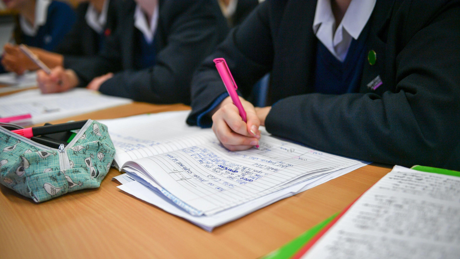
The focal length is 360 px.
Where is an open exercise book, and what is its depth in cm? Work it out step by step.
Position in the image: (211, 168)
Opposite edges: (116, 157), (364, 165)
Span in the image = √((364 − 116)² + (165 − 157)²) = 248 px
Physical span ≈ 31.0 cm
Depth = focal length × physical span / span in the image = 360 × 31.0 / 248 = 45.0 cm
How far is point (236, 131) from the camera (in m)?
0.499
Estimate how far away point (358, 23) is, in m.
0.570
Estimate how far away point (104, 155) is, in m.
0.465
